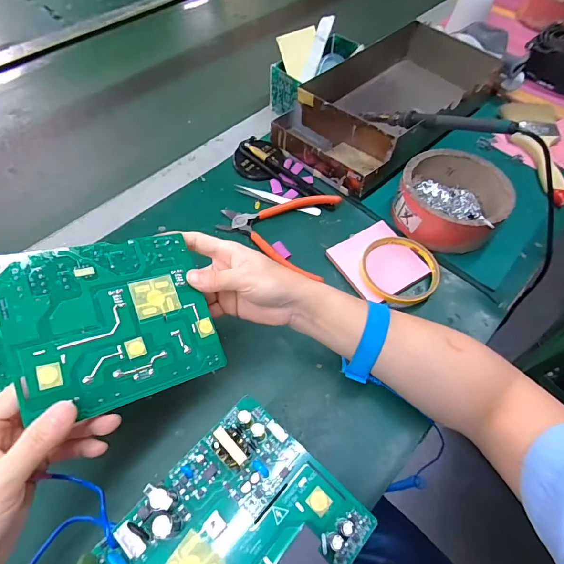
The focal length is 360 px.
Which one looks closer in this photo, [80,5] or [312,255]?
[312,255]

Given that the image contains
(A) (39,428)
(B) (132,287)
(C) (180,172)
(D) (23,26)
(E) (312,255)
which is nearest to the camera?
(A) (39,428)

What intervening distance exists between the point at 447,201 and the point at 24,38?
80.2 centimetres

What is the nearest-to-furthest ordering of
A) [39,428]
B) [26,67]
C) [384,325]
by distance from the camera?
1. [39,428]
2. [384,325]
3. [26,67]

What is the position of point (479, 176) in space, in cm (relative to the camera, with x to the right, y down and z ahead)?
(24.1, -12.9, 44.5)

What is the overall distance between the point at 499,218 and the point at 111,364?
39.7cm

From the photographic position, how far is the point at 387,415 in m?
0.327

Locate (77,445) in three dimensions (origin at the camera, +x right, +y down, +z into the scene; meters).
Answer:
(-0.134, 0.108, 0.232)

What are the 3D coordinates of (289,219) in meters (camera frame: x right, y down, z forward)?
(0.009, -0.078, 0.448)

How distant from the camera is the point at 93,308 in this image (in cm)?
24.4

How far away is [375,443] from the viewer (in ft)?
1.029

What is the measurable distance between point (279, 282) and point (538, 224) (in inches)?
14.03

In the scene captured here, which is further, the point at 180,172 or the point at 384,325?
the point at 180,172

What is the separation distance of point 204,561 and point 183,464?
0.178 ft

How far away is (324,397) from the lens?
0.336 m

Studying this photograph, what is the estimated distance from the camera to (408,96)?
1.872ft

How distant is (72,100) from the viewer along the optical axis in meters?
0.575

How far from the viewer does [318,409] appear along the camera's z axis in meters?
0.331

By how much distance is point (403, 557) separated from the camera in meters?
0.411

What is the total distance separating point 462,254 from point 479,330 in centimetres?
9.6

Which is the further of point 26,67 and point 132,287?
point 26,67

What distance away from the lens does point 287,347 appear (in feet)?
1.180

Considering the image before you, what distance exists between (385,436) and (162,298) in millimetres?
225
